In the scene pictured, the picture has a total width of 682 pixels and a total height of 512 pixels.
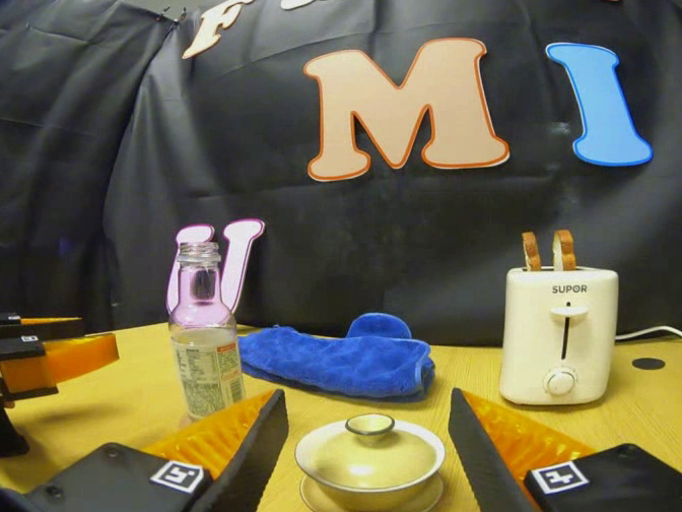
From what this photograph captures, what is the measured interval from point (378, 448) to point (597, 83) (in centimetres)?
75.7

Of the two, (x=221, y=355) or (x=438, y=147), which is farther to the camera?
(x=438, y=147)

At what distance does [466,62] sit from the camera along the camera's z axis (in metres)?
0.510

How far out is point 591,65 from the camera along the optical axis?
1.344ft

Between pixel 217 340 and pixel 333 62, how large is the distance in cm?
66.8

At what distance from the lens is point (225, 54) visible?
0.807 m

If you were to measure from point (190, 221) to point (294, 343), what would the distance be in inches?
23.19

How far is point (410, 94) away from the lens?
1.831 ft

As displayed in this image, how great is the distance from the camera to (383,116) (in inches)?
22.88

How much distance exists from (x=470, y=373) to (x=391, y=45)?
75.4 cm

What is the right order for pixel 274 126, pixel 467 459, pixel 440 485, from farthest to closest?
pixel 274 126, pixel 440 485, pixel 467 459

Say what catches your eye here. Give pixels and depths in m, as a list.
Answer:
- lidded teacup (369,464): 0.150 m

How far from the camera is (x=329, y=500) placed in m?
0.152

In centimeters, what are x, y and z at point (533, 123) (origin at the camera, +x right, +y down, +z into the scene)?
(35.4, -28.7, 48.9)

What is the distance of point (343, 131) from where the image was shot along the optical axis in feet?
2.005

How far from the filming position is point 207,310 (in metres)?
0.280

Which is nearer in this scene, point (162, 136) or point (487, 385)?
point (487, 385)

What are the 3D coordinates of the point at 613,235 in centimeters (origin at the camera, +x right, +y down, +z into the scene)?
(49.4, -4.5, 44.3)
